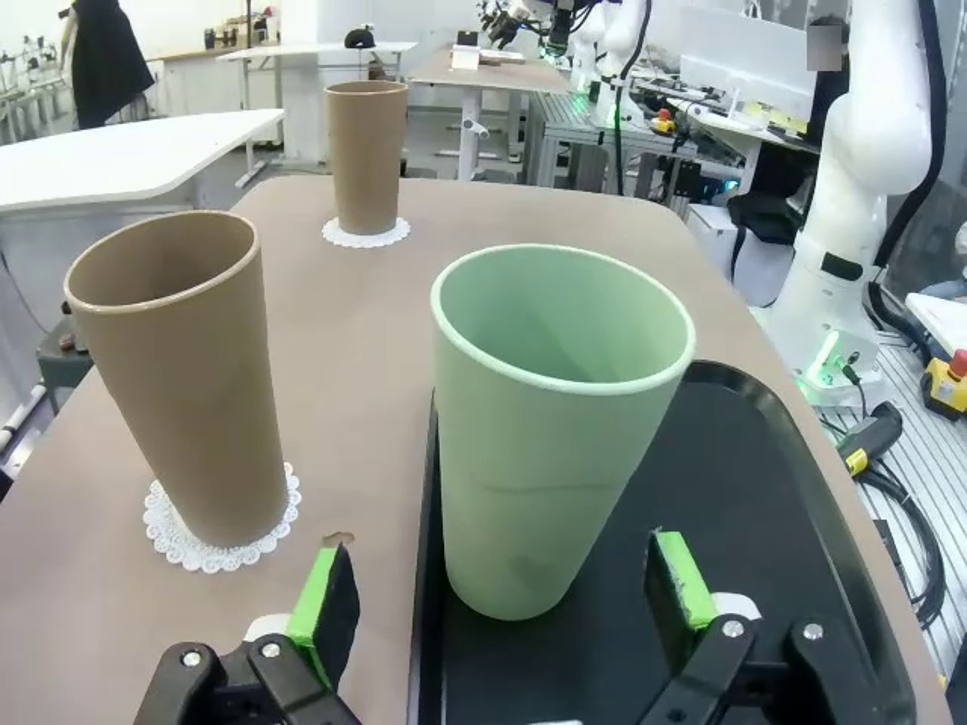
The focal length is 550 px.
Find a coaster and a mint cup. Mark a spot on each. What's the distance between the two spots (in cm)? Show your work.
Coaster: at (176, 542), depth ≈ 26.0 cm
Mint cup: at (565, 351), depth ≈ 22.7 cm
Gap in the image plane ≈ 22.8 cm
Depth gap = 26.0 − 22.7 = 3.3 cm
Total distance = √(gap in the image plane² + depth gap²) = √(22.8² + 3.3²) = 23.0 cm
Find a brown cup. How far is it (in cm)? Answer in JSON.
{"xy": [203, 401], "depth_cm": 19.7}
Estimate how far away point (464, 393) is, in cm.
15.9
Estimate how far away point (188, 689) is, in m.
0.075
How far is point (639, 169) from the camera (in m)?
2.333
